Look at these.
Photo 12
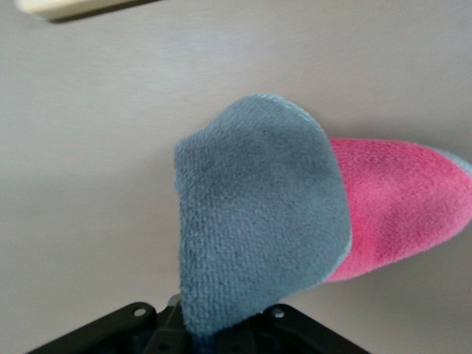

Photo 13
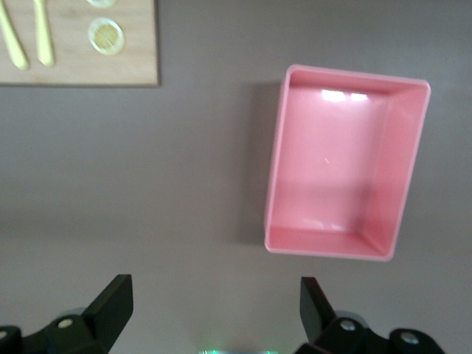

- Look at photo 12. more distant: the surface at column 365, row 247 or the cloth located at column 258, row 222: The surface at column 365, row 247
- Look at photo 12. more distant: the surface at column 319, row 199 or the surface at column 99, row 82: The surface at column 99, row 82
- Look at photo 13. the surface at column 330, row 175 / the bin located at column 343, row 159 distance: 41 mm
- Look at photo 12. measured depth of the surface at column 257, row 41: 173 mm
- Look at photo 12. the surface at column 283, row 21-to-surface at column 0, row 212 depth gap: 52 mm
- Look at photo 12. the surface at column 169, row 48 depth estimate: 179 mm
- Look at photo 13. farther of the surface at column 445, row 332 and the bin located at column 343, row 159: The surface at column 445, row 332
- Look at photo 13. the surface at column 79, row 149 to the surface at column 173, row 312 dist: 411 mm
